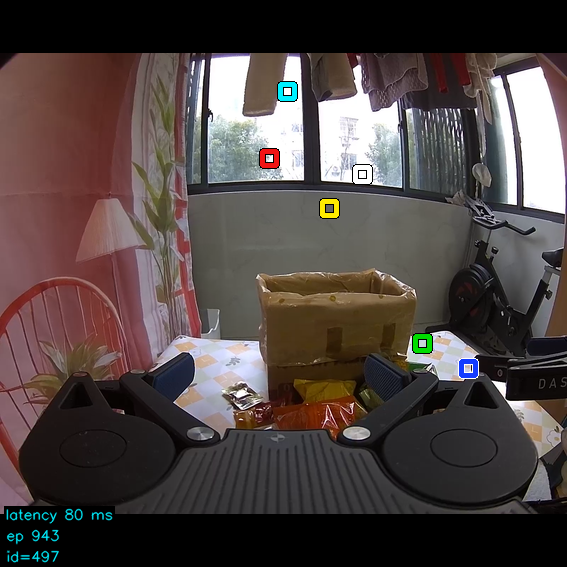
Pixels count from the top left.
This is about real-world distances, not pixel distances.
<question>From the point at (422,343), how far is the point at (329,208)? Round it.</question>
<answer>Approximately 114cm</answer>
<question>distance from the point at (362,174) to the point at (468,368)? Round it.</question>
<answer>Approximately 156cm</answer>
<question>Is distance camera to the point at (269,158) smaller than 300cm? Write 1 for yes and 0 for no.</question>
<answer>1</answer>
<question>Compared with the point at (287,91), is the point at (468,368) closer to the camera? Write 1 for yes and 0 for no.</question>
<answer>1</answer>
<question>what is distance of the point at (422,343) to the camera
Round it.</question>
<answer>Approximately 71cm</answer>
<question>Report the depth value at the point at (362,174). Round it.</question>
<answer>Approximately 170cm</answer>
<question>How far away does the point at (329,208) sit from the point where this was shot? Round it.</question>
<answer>Approximately 162cm</answer>
